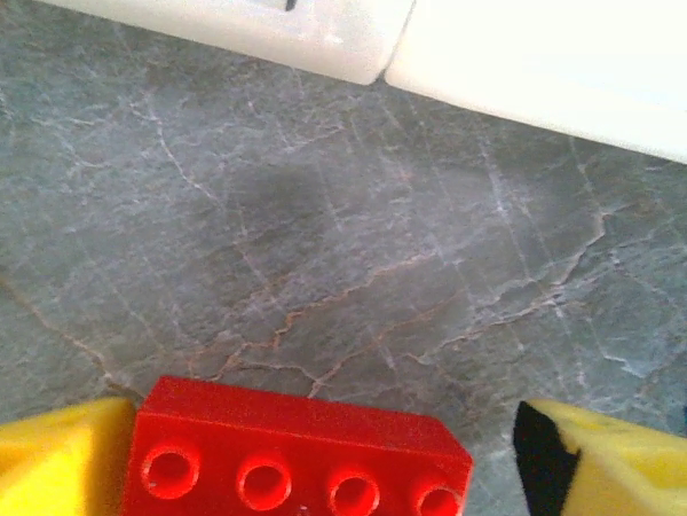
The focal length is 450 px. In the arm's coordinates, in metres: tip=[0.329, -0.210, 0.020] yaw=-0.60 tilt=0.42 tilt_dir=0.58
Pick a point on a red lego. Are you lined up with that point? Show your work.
Red lego: at (227, 458)
Where the gripper would land: (320, 424)
Error right in the image ~ -0.019 m
Error up in the image ~ 0.001 m
Image right, in the arm's axes = (cos(yaw), sin(yaw)) = (cos(-0.60), sin(-0.60)) = (0.825, -0.565)
Image up, in the arm's axes = (-sin(yaw), cos(yaw)) = (0.565, 0.825)
Move = error right * image right + error up * image up = -0.019 * (0.825, -0.565) + 0.001 * (0.565, 0.825) = (-0.015, 0.012) m
Goal = tip + move = (0.329, -0.210) + (-0.015, 0.012) = (0.314, -0.198) m
Distance to move = sqrt((-0.015)**2 + 0.012**2) = 0.019 m
Lined up (within 0.02 m)? 0.019 < 0.02, so yes
